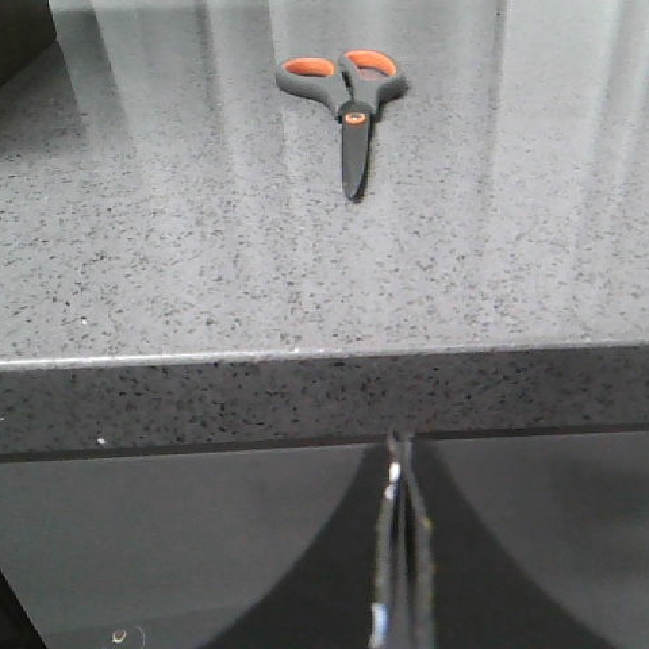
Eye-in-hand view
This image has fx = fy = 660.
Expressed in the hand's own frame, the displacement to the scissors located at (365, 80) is 1.8 cm to the left, 6.0 cm up and 32.7 cm forward.
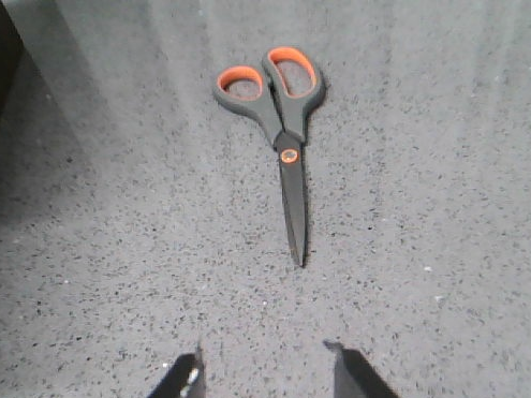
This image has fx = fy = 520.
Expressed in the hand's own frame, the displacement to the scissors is 1.2 cm to the right, 2.7 cm up and 26.7 cm forward.
